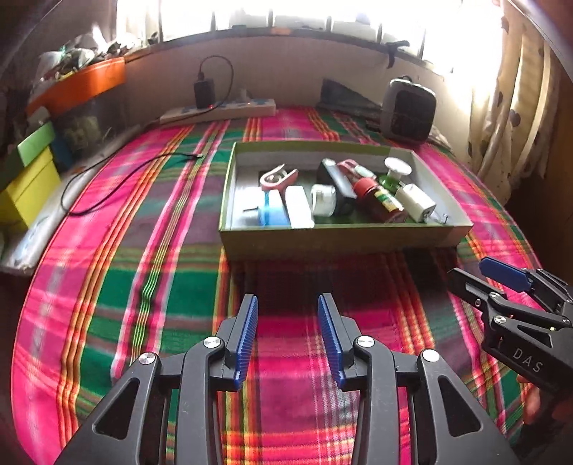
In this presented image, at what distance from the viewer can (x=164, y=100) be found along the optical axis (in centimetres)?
42.3

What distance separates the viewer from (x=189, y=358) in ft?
0.215

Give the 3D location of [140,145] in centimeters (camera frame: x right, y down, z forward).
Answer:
(-28.4, -19.1, 33.0)

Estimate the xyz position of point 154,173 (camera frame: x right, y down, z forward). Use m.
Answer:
(-0.181, -0.096, 0.255)

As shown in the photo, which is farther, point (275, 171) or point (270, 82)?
point (270, 82)

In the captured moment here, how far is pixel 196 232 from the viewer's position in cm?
18.9

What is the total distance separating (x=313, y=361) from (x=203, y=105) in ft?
1.637

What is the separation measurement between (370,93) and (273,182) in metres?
0.483

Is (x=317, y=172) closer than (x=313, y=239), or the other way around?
(x=313, y=239)

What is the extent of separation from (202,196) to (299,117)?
320 mm

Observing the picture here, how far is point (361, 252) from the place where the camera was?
0.575ft

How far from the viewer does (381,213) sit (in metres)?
0.181

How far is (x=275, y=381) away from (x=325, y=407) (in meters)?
0.035

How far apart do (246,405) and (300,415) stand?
0.105 feet

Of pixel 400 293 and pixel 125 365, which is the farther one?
pixel 400 293

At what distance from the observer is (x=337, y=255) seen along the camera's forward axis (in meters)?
0.174

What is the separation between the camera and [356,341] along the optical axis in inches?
2.99

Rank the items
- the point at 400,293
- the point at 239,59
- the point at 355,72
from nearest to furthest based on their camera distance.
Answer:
the point at 400,293, the point at 239,59, the point at 355,72

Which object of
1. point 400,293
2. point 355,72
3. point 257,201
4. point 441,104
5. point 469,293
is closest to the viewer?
point 469,293

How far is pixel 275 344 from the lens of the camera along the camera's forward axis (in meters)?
0.130

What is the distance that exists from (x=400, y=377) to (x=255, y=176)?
235 millimetres

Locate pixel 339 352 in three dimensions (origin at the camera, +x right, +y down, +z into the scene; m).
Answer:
(0.019, 0.040, 0.072)

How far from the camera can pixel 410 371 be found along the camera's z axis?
61 millimetres
